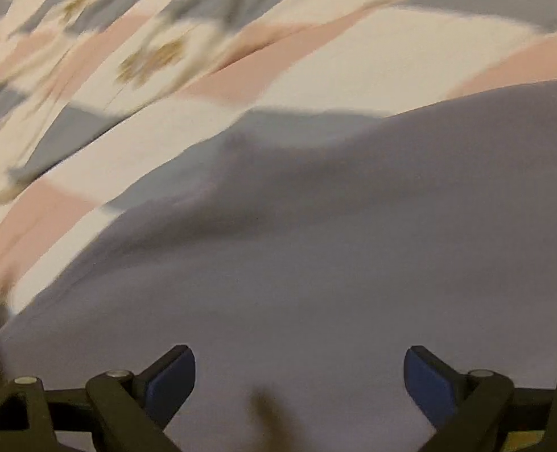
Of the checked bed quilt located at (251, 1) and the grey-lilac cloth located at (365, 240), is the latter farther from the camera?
No.
